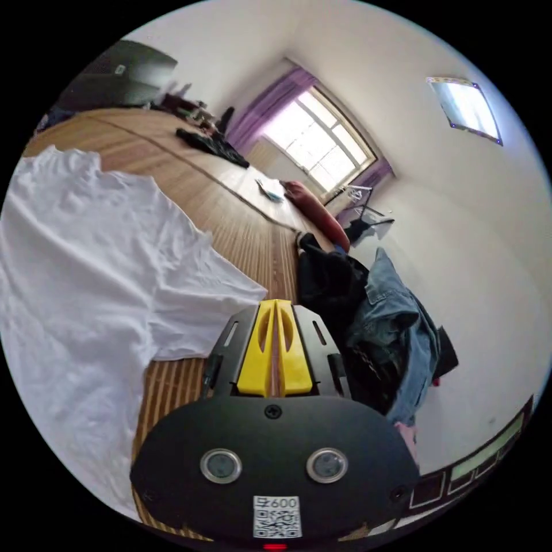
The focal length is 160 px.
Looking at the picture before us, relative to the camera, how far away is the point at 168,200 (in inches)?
15.16

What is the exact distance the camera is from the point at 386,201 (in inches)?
132.55

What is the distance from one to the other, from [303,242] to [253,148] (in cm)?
405.1

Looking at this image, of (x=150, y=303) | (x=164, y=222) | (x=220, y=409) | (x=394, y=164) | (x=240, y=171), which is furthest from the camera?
(x=394, y=164)

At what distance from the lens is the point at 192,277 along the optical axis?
0.330 metres

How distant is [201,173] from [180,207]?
1.205 ft

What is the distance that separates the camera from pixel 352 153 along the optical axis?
3253mm

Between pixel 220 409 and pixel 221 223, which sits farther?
pixel 221 223

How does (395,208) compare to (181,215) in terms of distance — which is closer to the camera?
(181,215)

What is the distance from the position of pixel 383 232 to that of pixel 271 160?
315.2 centimetres

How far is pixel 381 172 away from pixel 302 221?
4.291 metres

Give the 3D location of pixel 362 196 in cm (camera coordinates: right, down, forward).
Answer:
(168.8, -164.3, 262.2)

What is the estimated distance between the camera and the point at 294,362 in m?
0.069

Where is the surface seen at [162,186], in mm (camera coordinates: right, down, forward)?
(-374, -314, 400)

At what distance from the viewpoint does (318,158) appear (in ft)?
11.282

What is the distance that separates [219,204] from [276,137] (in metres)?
4.094

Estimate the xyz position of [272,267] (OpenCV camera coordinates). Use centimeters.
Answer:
(-0.9, -4.8, 57.2)

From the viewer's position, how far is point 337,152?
328.0 centimetres

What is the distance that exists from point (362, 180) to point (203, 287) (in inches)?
194.39

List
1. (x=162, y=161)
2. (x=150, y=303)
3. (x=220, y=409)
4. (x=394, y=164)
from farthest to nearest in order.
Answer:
1. (x=394, y=164)
2. (x=162, y=161)
3. (x=150, y=303)
4. (x=220, y=409)

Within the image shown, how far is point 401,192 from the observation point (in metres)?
3.036

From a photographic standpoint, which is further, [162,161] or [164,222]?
[162,161]

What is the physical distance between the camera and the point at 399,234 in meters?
2.829
